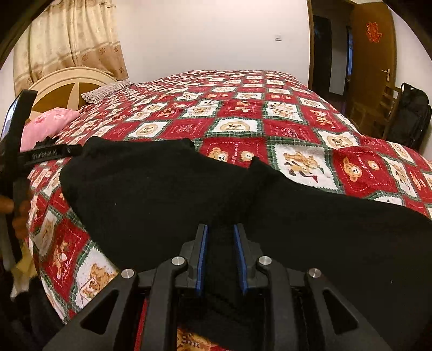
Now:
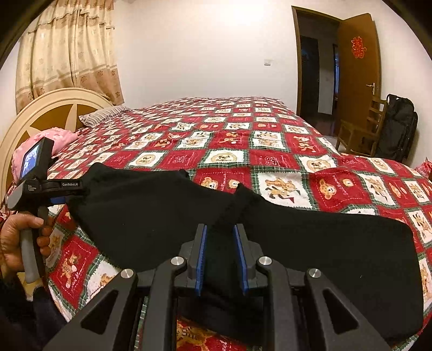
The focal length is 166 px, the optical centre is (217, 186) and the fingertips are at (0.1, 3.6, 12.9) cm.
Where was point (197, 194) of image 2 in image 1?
[202, 169]
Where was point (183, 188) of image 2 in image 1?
[187, 161]
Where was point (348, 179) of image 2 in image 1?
[373, 161]
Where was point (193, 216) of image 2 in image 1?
[197, 198]
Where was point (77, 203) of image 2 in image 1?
[69, 182]
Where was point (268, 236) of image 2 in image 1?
[282, 225]
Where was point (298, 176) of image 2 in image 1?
[321, 151]
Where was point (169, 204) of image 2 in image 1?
[169, 179]
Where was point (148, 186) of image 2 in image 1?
[146, 158]
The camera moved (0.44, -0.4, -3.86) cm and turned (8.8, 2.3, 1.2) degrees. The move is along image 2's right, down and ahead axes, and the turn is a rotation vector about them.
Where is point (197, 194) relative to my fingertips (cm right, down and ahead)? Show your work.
Match in image 1: (202, 169)
Lens distortion: small
With the camera's turn undone = (202, 169) rotated by (-8.8, -2.3, -1.2) degrees = (195, 195)
Disparity in x = 195 - 197 = -2 px, too small to triangulate
Estimated depth ≈ 21.8 cm
Right of the camera = (x - centre x) · depth / focal length = (197 - 217) · 21.8 / 166 = -2.6 cm
Down from the camera = (y - centre y) · depth / focal length = (194 - 186) · 21.8 / 166 = 1.1 cm
From the fingertips = (right, down, depth) - fingertips = (-2.6, 1.1, 21.8) - (0.1, 3.6, 12.9) = (-2.7, -2.5, 8.9) cm
Would closing now pinch that exact spot? no
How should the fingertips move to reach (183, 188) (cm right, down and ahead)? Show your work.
Match in image 1: (187, 161)
Lens distortion: small
With the camera's turn undone = (187, 161) rotated by (-8.8, -2.3, -1.2) degrees = (180, 187)
Disparity in x = 180 - 183 = -3 px, too small to triangulate
Estimated depth ≈ 22.6 cm
Right of the camera = (x - centre x) · depth / focal length = (183 - 217) · 22.6 / 166 = -4.6 cm
Down from the camera = (y - centre y) · depth / focal length = (188 - 186) · 22.6 / 166 = 0.3 cm
From the fingertips = (right, down, depth) - fingertips = (-4.6, 0.3, 22.6) - (0.1, 3.6, 12.9) = (-4.7, -3.3, 9.7) cm
Would closing now pinch that exact spot? no
